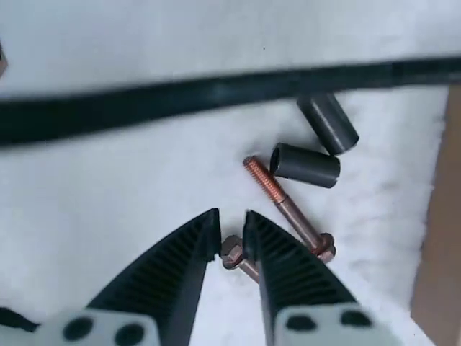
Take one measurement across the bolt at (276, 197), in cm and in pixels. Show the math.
Actual size ≈ 7.5 cm
Endpoints: (242, 162), (333, 256)
Size in pixels = √((333 - 242)² + (256 - 162)²) = 131 px
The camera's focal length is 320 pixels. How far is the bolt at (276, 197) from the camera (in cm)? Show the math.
Distance from the camera = focal length × actual size / size in pixels = 320 × 7.5 / 131 = 18.3 cm
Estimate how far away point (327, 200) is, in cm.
19.1
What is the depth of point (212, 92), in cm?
16.5
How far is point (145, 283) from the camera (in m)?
0.091
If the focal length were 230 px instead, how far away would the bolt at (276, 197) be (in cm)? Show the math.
Distance from the camera = focal length × actual size / size in pixels = 230 × 7.5 / 131 = 13.2 cm
